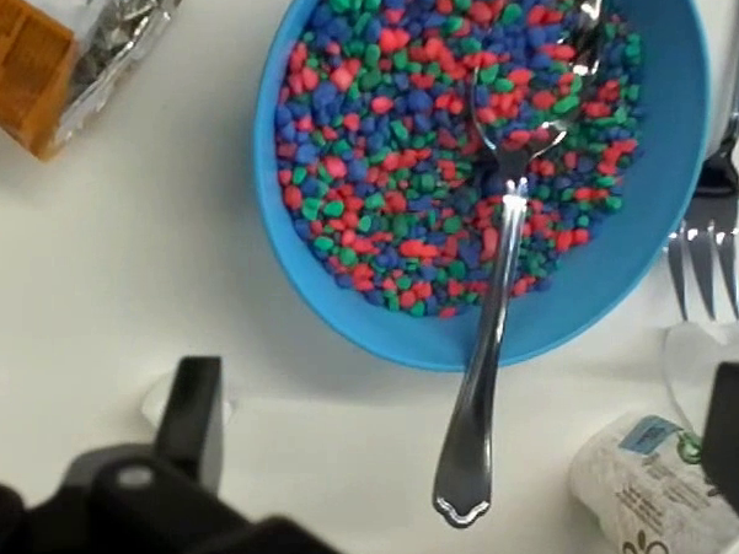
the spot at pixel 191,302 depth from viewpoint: 372 millimeters
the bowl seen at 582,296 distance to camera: 367 millimeters
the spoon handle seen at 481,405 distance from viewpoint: 344 millimeters
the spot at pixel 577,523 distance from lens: 481 millimeters
